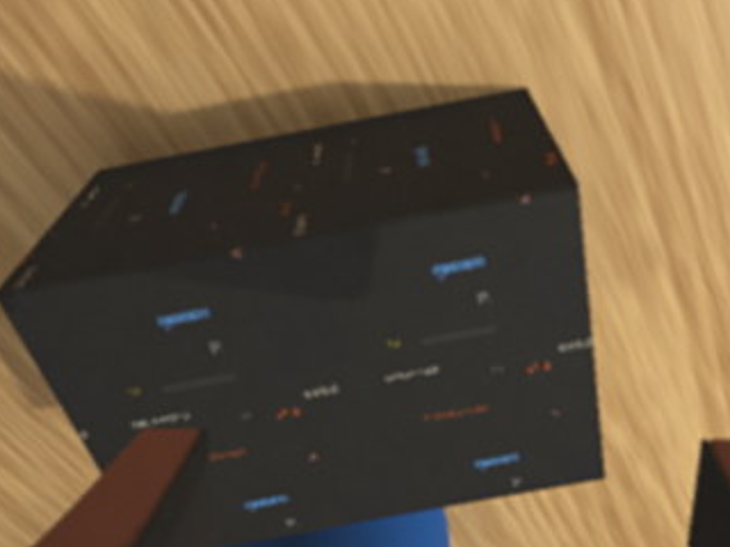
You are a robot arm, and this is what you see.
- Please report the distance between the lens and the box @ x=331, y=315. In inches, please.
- Approx. 6.2 in
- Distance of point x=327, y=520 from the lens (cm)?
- Approx. 19.3 cm
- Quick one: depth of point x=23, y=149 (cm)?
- Approx. 20.5 cm
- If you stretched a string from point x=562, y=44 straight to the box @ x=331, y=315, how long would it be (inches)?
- Approx. 3.8 in
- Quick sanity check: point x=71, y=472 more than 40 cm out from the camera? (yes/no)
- No
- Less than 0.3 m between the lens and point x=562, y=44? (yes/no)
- Yes
